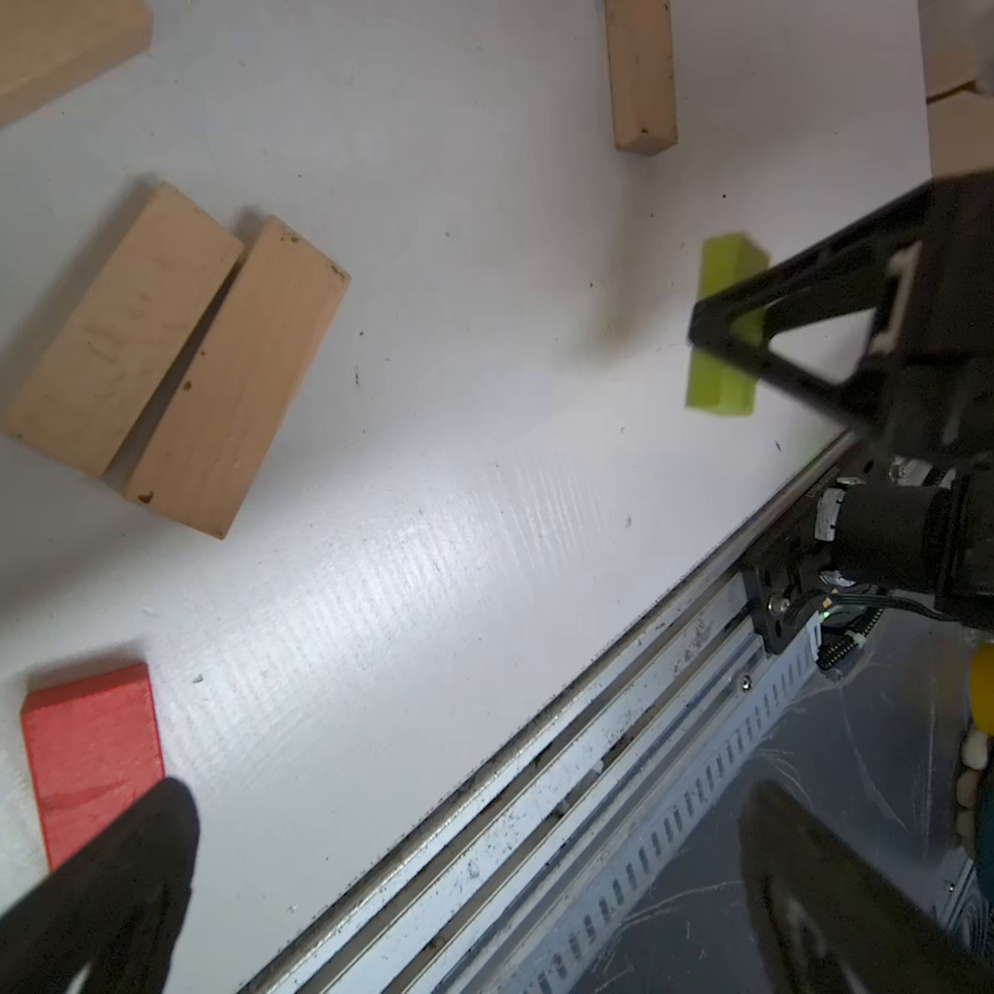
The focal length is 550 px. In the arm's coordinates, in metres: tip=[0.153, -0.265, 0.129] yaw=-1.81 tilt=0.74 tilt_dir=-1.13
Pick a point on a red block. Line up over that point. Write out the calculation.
Red block: pixel (94, 748)
Going straight down, the gripper lands at: (276, 646)
Offset right in the image: about -0.051 m
Offset up in the image: about -0.015 m
Image right, in the arm's axes = (cos(yaw), sin(yaw)) = (cos(-1.81), sin(-1.81)) = (-0.237, -0.972)
Image up, in the arm's axes = (-sin(yaw), cos(yaw)) = (0.972, -0.237)
Move = offset right * image right + offset up * image up = -0.051 * (-0.237, -0.972) + (-0.015) * (0.972, -0.237) = (-0.002, 0.053) m
Target = tip + move = (0.153, -0.265) + (-0.002, 0.053) = (0.151, -0.212) m
Length of the move = sqrt((-0.002)^2 + 0.053^2) = 0.053 m
Lined up already (within 0.02 m)? 0.053 >= 0.02, so no
